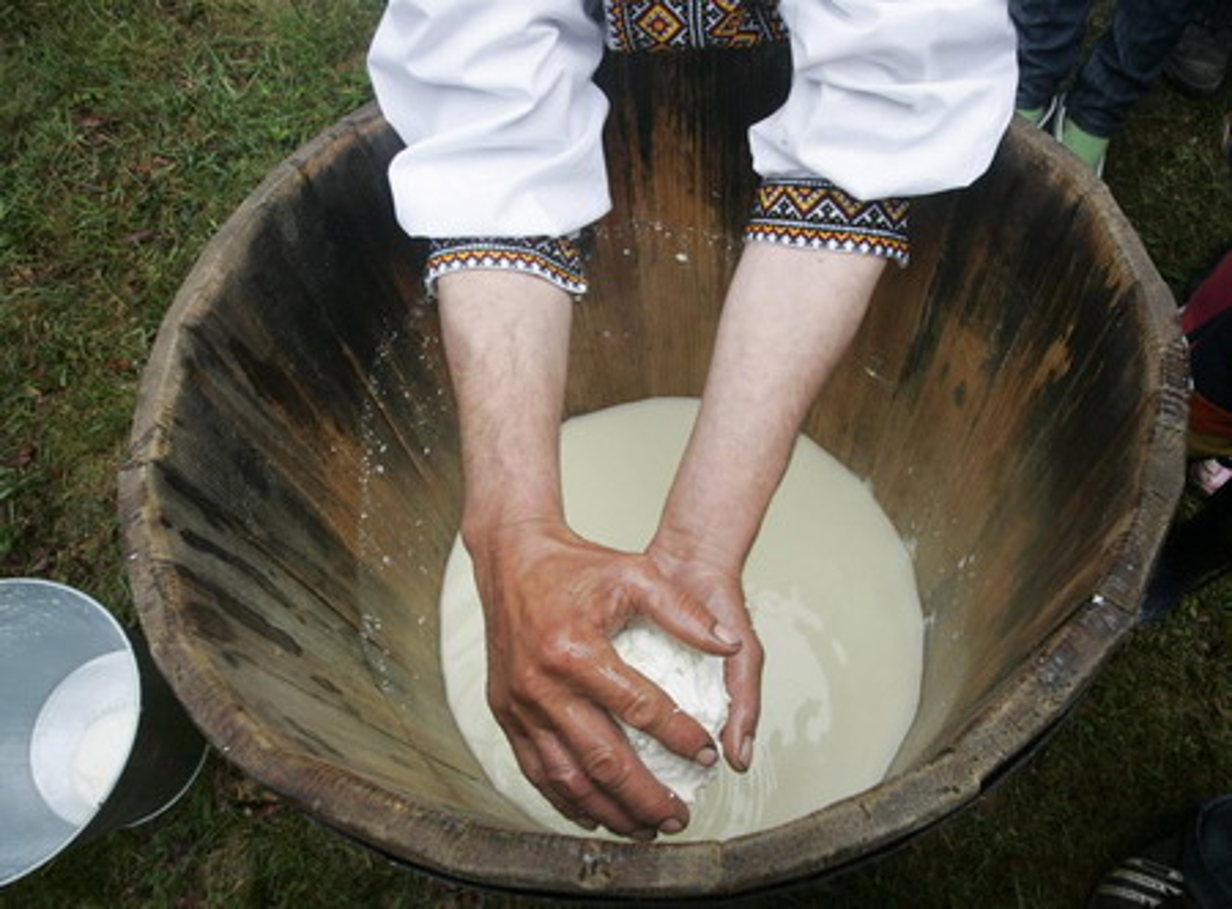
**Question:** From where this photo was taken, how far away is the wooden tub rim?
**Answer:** ~79.2cm.

